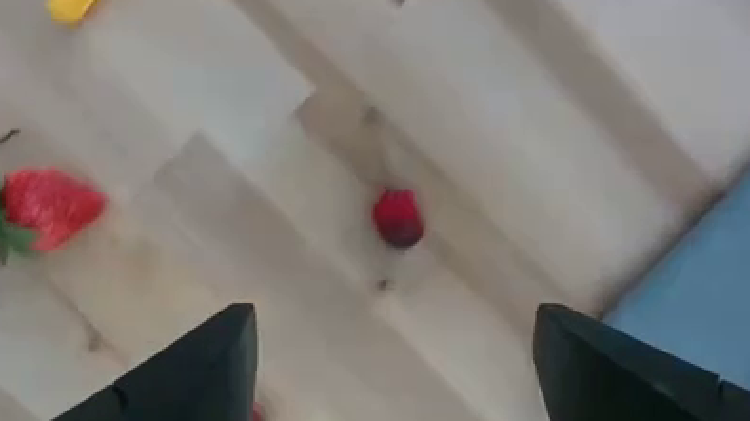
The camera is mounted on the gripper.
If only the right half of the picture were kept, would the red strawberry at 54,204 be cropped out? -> Yes
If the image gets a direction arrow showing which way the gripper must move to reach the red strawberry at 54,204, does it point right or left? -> Left
